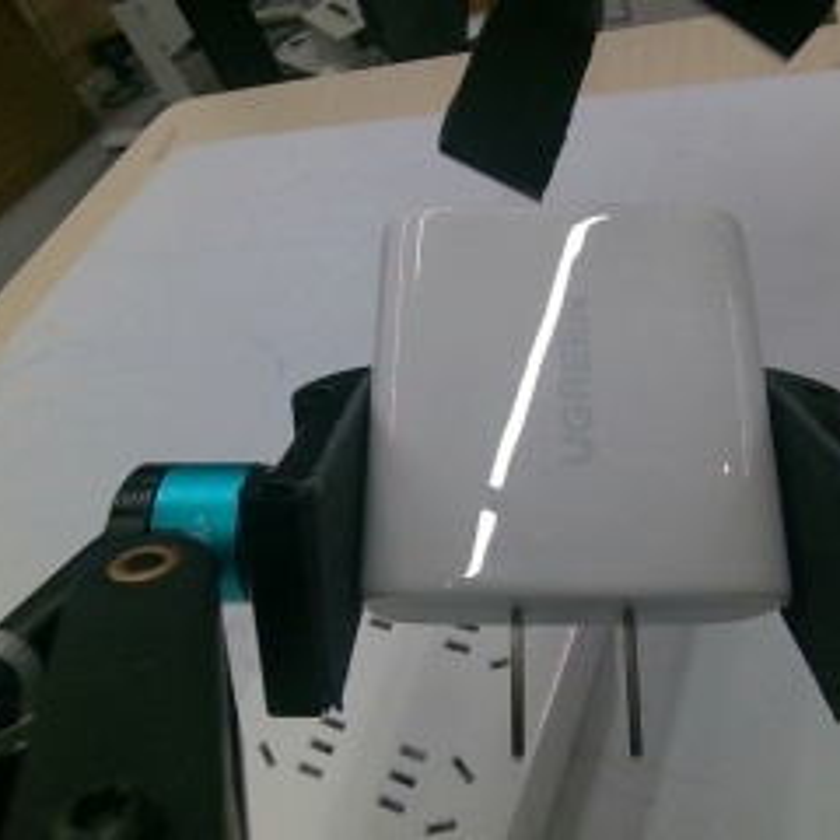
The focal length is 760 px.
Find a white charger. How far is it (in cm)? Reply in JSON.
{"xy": [572, 505], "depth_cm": 9.0}
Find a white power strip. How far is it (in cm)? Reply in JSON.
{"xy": [397, 768], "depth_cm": 19.1}
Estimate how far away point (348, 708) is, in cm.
20.5
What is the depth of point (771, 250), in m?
0.314
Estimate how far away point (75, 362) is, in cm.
39.9
